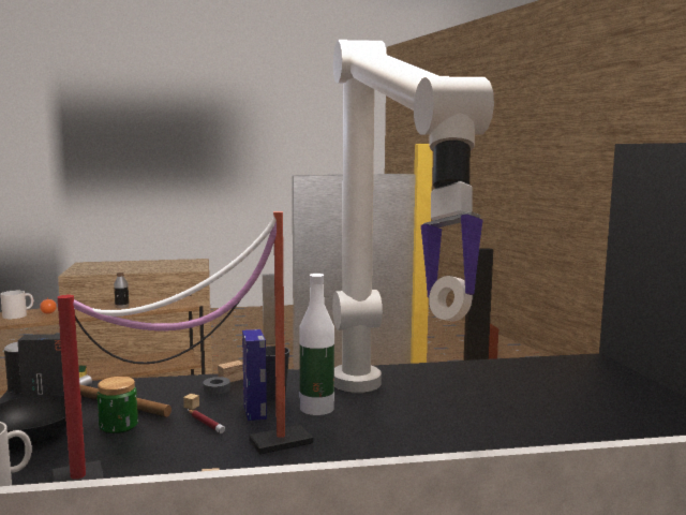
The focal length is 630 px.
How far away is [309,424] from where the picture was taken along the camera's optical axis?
51.73 inches

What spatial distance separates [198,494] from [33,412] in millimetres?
608

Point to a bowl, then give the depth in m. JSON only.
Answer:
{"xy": [30, 416], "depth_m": 1.289}

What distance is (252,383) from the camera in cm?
131.2

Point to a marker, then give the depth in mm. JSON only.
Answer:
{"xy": [207, 421], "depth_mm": 1289}

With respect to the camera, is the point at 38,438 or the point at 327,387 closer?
the point at 38,438

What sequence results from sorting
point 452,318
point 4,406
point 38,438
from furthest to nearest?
point 4,406, point 38,438, point 452,318

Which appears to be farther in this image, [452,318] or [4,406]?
[4,406]

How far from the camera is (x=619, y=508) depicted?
1031 millimetres

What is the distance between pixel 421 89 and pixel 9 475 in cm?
93.8

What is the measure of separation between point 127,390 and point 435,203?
28.49 inches

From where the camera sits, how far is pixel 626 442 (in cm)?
102.7

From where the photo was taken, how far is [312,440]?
4.019ft

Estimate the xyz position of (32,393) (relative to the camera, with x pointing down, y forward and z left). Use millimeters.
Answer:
(294, 1326, 671)

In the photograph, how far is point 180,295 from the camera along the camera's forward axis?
108.8 centimetres

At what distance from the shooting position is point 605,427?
1329 mm

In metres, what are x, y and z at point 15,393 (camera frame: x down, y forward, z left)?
(0.319, 1.437, 0.769)

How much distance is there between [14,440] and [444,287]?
0.854 meters

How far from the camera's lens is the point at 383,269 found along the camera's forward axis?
2.987 m
